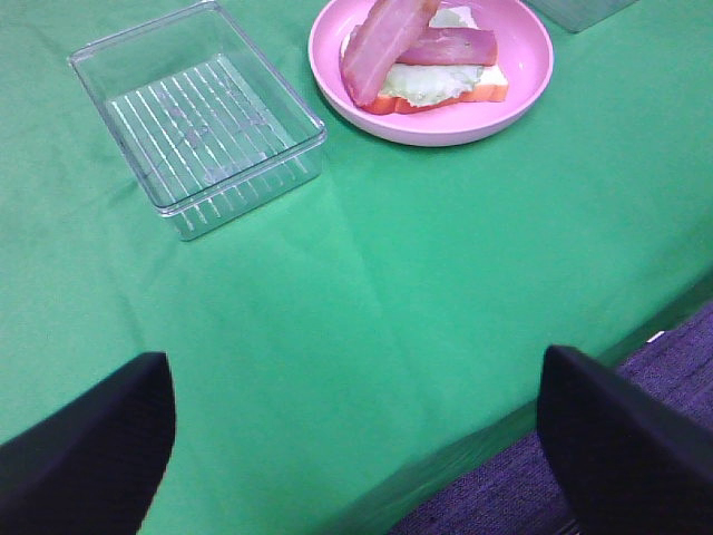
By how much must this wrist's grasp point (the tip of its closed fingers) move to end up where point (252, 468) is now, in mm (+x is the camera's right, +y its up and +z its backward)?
(-60, -102, -206)

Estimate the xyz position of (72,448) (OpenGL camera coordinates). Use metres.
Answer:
(-0.041, -0.030, -0.080)

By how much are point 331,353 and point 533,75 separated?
0.980 feet

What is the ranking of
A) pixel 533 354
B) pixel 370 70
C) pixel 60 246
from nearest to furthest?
pixel 533 354, pixel 60 246, pixel 370 70

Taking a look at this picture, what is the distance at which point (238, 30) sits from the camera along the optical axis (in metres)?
0.466

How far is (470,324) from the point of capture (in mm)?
376

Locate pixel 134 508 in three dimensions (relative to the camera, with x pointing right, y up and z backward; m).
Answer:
(-0.040, -0.048, -0.101)

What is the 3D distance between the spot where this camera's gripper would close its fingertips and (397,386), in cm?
24.1

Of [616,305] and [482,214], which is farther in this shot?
[482,214]

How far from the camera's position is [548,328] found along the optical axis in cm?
37.4

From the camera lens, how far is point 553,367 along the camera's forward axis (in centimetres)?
11.3

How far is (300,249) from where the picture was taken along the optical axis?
0.407 metres

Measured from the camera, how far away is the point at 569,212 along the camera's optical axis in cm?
42.4

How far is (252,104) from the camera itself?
0.483 metres

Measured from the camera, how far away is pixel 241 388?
13.86 inches

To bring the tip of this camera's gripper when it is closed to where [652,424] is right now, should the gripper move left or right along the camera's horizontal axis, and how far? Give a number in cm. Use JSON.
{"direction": "right", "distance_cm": 4.6}

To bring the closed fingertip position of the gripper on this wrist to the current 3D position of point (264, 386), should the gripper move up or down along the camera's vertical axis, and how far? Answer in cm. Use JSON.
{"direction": "down", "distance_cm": 6.0}

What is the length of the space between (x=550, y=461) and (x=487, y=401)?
0.245 metres

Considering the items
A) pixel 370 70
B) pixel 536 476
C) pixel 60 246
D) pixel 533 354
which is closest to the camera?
pixel 533 354

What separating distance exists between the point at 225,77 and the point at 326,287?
0.768 feet

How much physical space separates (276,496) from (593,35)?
488 millimetres

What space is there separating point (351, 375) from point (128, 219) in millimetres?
209

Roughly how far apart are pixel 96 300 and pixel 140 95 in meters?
0.200

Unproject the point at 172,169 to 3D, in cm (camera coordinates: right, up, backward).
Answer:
(-14.7, 5.9, -44.4)

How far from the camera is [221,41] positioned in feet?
1.655

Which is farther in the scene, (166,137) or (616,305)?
(166,137)
